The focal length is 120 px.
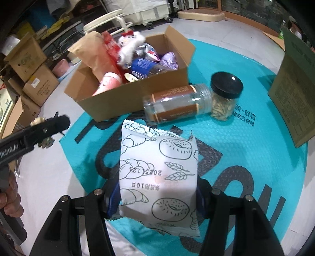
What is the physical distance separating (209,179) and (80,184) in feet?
0.758

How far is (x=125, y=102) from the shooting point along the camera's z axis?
215mm

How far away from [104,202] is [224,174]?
0.155 meters

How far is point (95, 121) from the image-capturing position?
0.253 meters

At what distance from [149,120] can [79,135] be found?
0.181m

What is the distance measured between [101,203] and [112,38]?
1.175 feet

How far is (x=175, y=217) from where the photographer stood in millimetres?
75

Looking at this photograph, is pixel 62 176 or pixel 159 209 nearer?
pixel 159 209

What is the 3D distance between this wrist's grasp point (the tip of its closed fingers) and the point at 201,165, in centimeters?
7.1

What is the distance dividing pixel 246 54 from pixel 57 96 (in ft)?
2.707

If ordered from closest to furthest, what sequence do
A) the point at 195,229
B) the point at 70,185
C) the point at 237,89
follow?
the point at 195,229 → the point at 237,89 → the point at 70,185

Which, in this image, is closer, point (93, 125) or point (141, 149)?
point (141, 149)

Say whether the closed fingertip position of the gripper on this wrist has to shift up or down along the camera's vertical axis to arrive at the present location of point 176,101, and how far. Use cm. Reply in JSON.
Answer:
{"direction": "up", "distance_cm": 8.1}

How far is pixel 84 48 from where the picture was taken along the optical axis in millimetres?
190

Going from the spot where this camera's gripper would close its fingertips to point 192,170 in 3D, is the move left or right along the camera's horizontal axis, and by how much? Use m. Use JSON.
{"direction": "right", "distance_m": 0.026}

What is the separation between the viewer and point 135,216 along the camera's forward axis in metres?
0.076

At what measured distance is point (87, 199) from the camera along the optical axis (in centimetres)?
6.3

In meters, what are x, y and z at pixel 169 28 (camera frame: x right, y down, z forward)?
(0.030, -0.276, 0.233)

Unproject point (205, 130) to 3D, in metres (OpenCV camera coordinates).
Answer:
(0.078, -0.001, 0.188)

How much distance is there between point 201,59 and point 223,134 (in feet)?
0.883

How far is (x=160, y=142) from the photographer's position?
99 mm

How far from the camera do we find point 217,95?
15.7 centimetres

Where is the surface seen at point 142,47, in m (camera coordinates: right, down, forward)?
(-0.043, -0.234, 0.274)

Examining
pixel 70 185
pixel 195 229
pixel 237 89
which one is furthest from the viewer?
pixel 70 185

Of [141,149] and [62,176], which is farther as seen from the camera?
[62,176]

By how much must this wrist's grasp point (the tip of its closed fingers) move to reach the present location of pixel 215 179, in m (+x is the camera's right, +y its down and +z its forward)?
(0.079, 0.031, 0.019)

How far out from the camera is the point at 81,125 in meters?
0.259
